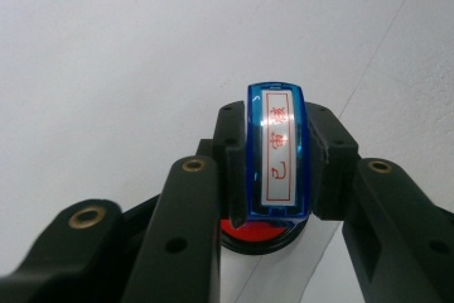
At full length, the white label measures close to 1.7 inches.
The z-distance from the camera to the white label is 3.8 inches.
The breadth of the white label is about 0.4 inches.
